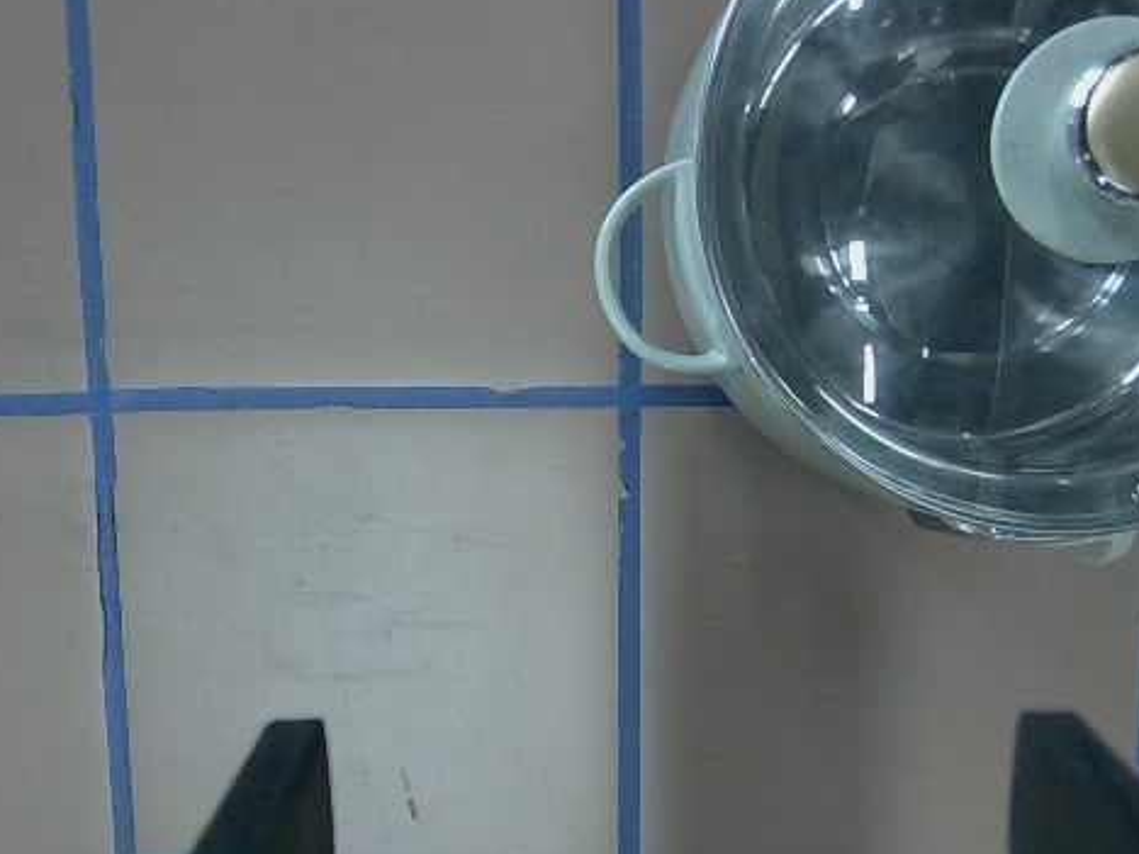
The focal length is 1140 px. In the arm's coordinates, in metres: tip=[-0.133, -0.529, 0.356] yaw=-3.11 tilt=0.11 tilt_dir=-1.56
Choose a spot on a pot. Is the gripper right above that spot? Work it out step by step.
Pot: pixel (1001, 171)
Spot straight below the gripper: (630, 479)
Offset right in the image ≈ 0.106 m
Offset up in the image ≈ 0.106 m
Image right, in the arm's axes = (cos(yaw), sin(yaw)) = (cos(-3.11), sin(-3.11)) = (-1.000, -0.032)
Image up, in the arm's axes = (-sin(yaw), cos(yaw)) = (0.032, -1.000)
Move = offset right * image right + offset up * image up = 0.106 * (-1.000, -0.032) + 0.106 * (0.032, -1.000) = (-0.103, -0.109) m
Target = tip + move = (-0.133, -0.529) + (-0.103, -0.109) = (-0.236, -0.638) m
Distance to move = sqrt((-0.103)^2 + (-0.109)^2) = 0.150 m
Lined up (within 0.02 m)? 0.150 >= 0.02, so no
